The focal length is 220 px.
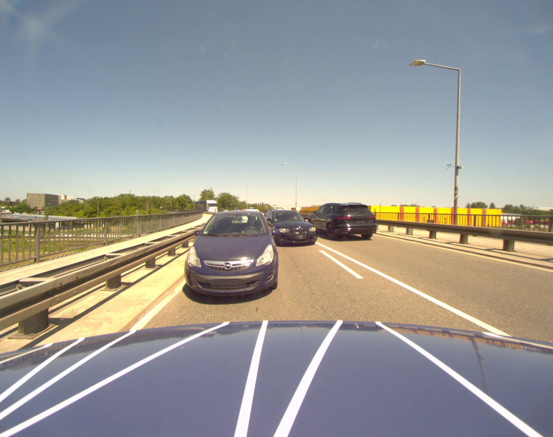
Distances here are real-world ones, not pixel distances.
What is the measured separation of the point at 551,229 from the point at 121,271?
12725mm

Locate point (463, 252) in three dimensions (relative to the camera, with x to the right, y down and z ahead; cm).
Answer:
(608, 110, 756)

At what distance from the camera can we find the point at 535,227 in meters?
8.44

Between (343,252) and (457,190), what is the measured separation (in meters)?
8.08

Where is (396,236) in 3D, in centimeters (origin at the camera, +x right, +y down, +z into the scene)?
(592, 89, 1122)

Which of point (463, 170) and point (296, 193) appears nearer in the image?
point (463, 170)

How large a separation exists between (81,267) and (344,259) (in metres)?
7.26

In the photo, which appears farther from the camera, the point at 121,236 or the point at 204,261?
the point at 121,236

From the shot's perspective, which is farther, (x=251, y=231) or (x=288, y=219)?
(x=288, y=219)

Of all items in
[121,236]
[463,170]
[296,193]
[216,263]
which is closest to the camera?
[216,263]

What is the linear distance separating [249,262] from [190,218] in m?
17.5

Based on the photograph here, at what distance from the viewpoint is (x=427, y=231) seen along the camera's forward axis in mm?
9387

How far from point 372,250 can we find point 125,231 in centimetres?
954

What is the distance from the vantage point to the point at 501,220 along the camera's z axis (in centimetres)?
960

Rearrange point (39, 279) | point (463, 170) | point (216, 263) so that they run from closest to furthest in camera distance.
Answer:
point (216, 263) → point (39, 279) → point (463, 170)

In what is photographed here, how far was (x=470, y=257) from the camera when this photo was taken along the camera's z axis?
276 inches

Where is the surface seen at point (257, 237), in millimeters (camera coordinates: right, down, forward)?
(-490, 479, 5470)

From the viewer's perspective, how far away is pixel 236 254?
3804 mm

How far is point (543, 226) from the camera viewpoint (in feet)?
26.8

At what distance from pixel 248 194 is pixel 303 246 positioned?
5699cm

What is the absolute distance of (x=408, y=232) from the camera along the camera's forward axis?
10727 mm

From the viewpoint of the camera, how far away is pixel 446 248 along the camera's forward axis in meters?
8.08

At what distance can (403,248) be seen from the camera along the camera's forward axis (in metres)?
8.76
